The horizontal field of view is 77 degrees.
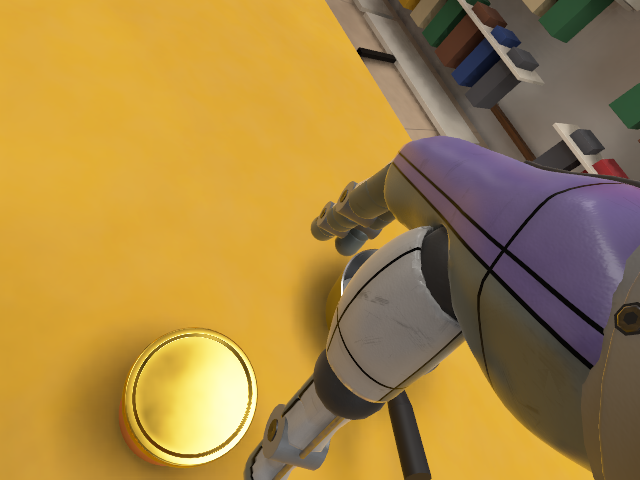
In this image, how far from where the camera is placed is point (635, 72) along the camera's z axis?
2283 millimetres

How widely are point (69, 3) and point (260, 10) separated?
0.316 metres

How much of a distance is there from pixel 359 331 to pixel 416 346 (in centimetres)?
1.4

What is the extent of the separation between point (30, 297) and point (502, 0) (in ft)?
10.839

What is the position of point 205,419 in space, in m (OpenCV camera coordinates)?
(-0.078, 0.123, 0.276)

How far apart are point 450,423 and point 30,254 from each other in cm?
45.0

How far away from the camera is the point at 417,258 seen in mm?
89

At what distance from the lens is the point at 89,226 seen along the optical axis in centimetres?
35.9

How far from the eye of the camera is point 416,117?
2.601 meters

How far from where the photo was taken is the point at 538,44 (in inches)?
103.46

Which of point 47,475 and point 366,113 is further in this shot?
point 366,113

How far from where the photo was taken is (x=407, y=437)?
1.100 feet

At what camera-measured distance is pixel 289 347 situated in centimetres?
40.2

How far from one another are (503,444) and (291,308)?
0.312m

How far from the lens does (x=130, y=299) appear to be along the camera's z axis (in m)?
0.346

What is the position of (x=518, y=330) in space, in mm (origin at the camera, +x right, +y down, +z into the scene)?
(30, 14, 62)

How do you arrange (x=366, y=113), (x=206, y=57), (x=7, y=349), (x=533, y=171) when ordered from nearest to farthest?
(x=533, y=171)
(x=7, y=349)
(x=206, y=57)
(x=366, y=113)

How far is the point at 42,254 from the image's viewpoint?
327mm

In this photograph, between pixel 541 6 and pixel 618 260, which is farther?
pixel 541 6

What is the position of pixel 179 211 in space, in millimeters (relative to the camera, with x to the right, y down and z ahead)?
(-144, -29, 414)

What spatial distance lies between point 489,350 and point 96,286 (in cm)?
34.3

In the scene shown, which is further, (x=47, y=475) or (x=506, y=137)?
(x=506, y=137)

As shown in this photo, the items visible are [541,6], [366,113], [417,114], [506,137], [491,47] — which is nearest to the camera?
[366,113]
